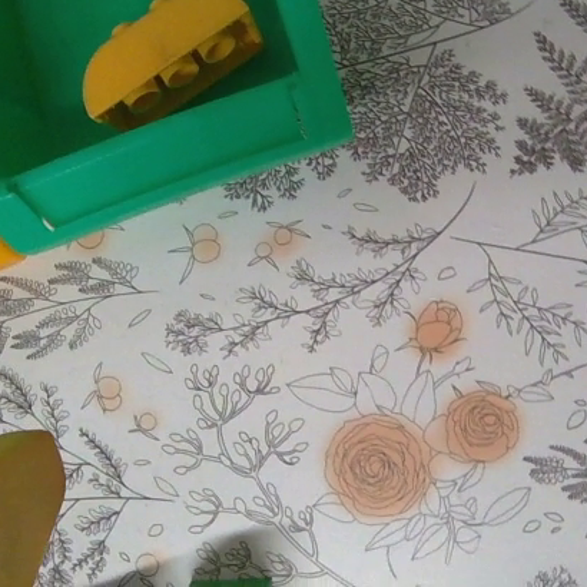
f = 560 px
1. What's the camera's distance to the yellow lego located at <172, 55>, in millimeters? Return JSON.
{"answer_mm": 184}
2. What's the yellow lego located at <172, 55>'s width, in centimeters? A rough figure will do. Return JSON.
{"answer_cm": 3}
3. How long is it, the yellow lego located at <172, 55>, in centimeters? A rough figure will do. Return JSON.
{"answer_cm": 6}
